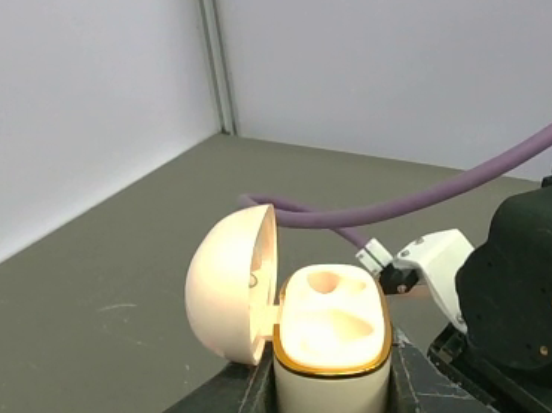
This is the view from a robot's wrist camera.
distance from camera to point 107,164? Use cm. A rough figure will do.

89

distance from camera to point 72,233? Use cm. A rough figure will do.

78

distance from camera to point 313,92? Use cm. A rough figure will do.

97

